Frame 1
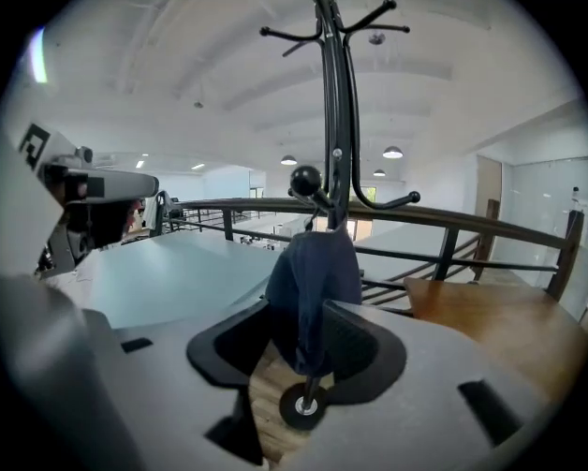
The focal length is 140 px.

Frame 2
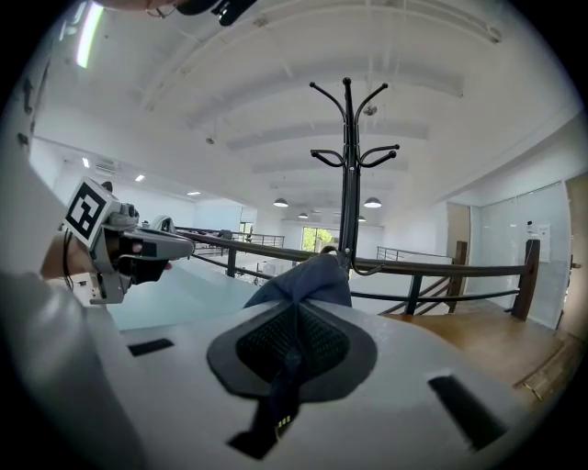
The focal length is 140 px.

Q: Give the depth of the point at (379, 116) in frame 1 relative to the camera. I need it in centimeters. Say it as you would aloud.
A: two hundred ninety-two centimetres
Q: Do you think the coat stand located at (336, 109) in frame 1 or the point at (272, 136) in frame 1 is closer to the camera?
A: the coat stand located at (336, 109) in frame 1
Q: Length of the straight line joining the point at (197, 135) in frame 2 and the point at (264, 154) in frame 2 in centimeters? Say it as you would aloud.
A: two hundred twenty-three centimetres
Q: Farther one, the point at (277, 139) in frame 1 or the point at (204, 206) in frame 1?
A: the point at (277, 139) in frame 1
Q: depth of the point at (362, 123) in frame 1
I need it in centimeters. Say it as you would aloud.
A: three hundred forty-four centimetres
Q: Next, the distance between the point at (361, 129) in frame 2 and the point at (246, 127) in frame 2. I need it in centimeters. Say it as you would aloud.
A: two hundred ninety-three centimetres
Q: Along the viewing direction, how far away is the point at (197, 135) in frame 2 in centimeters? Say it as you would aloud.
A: three hundred five centimetres
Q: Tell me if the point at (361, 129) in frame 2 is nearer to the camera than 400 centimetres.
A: yep
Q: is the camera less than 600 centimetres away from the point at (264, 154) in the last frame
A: yep
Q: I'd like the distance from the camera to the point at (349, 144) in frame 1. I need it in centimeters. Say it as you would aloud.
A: nineteen centimetres
